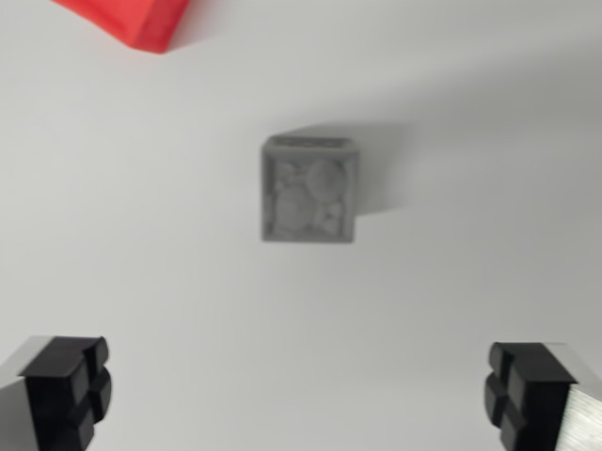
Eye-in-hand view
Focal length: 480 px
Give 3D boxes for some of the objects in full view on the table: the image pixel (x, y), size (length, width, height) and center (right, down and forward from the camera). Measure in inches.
1. gray cube: [309, 184], [2.2, 2.0, 2.1], [0.2, -1.0, 11.3] in

